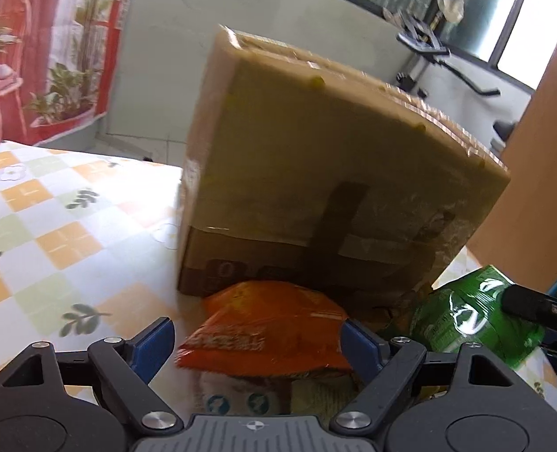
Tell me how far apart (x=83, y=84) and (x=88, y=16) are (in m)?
0.234

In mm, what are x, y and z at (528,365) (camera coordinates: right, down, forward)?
(379, 198, 362)

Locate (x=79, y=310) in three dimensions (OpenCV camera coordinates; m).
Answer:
(-0.148, 0.062, 0.213)

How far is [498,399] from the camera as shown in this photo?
5.8 cm

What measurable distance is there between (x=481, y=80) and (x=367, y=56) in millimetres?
621

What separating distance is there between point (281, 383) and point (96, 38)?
3.685 feet

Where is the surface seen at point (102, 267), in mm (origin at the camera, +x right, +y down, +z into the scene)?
(-148, 34, 253)

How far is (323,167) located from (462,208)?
0.132m

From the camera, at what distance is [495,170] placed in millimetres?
232

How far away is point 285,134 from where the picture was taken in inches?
7.47

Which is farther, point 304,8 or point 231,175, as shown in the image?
point 304,8

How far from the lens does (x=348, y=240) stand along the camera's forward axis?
249 mm

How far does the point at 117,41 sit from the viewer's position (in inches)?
37.44

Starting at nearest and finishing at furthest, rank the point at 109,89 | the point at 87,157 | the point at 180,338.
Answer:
the point at 180,338 < the point at 87,157 < the point at 109,89

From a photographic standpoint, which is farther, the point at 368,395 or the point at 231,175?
the point at 231,175

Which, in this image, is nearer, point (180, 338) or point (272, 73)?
point (272, 73)

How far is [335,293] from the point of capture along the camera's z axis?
284 mm

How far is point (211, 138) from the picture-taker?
0.186m

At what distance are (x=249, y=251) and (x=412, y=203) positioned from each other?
0.413ft

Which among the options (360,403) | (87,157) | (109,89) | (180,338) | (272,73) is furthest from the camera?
(109,89)

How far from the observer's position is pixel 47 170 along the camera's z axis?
12.75 inches

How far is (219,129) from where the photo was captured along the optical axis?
0.595ft

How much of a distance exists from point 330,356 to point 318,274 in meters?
0.096
